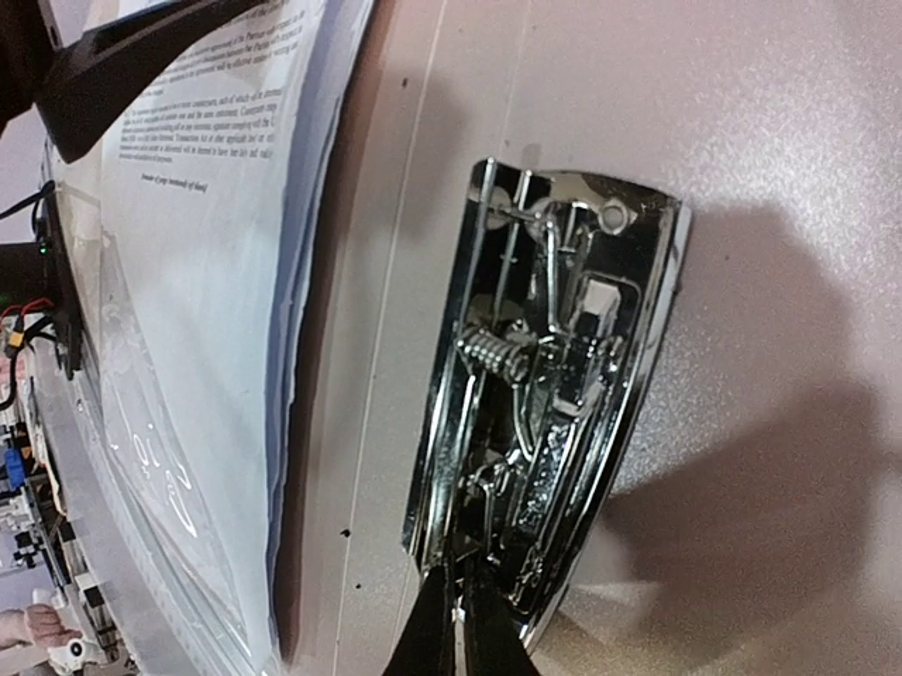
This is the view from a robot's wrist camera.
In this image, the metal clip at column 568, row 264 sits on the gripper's right.
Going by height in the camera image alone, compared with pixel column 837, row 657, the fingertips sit higher.
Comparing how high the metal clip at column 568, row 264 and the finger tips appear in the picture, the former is higher.
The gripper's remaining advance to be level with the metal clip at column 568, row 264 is 1.0 centimeters.
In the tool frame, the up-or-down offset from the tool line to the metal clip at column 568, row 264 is 6.6 centimeters up.
